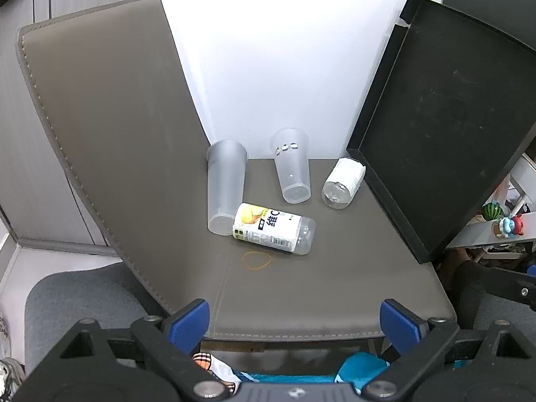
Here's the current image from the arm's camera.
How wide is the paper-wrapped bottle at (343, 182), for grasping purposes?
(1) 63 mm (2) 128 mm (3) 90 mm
(1)
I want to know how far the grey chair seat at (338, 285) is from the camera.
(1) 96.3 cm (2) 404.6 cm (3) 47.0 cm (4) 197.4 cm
(3)
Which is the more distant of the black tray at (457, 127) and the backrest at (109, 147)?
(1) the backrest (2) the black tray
(2)
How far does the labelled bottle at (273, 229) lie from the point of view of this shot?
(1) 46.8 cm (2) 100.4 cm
(1)
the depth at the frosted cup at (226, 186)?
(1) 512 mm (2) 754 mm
(1)
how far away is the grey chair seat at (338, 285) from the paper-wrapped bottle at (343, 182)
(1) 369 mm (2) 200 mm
(2)
